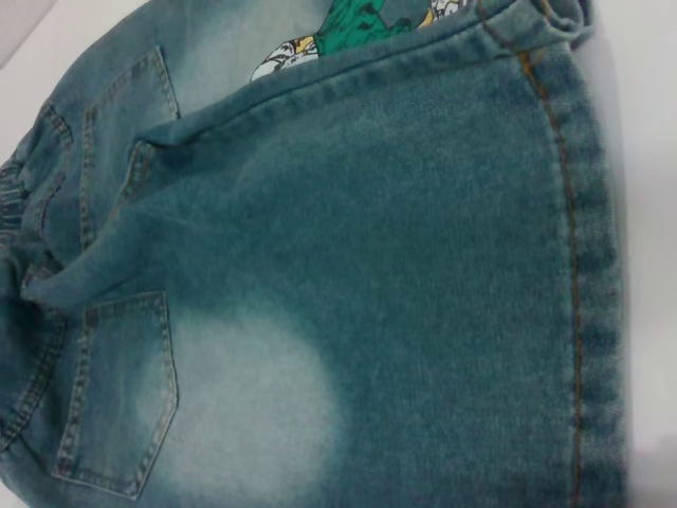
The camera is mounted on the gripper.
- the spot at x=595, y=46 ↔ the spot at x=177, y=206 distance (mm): 214
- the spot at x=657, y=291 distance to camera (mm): 182
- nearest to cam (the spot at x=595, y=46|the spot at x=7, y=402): spot at x=595, y=46
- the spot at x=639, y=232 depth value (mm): 188
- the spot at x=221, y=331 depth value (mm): 323
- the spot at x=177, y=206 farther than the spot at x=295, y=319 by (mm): 47
